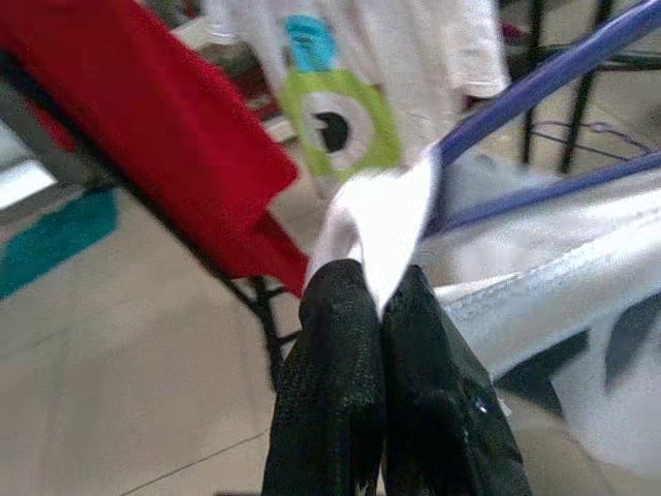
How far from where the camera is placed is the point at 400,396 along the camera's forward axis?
61 millimetres

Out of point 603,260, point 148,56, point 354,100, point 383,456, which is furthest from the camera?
point 354,100

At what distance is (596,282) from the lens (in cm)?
9.6

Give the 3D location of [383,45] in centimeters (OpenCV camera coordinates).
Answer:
(6.5, -27.8, 56.7)

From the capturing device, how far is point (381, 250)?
0.264ft

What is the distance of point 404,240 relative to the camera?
3.23 inches

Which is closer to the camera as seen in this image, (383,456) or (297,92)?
(383,456)

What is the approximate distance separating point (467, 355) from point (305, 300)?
0.029 m

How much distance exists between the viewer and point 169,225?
69.9cm

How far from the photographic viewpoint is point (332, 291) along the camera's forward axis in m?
0.071

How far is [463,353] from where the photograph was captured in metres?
0.066

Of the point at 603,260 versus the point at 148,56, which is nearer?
the point at 603,260

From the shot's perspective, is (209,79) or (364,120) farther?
(364,120)

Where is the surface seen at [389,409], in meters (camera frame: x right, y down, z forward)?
(0.008, 0.024, 0.062)

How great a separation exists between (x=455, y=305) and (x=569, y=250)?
0.032 metres

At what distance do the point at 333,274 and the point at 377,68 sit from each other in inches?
23.48

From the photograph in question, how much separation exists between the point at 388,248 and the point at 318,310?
0.065ft

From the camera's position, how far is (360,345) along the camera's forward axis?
6.3cm

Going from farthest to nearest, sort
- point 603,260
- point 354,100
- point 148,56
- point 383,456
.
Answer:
point 354,100 → point 148,56 → point 603,260 → point 383,456

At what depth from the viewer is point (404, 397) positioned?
6.0 centimetres

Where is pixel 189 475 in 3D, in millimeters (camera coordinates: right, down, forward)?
(-308, 475, 878)

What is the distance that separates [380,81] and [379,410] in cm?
63.2

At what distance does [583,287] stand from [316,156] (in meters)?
0.729
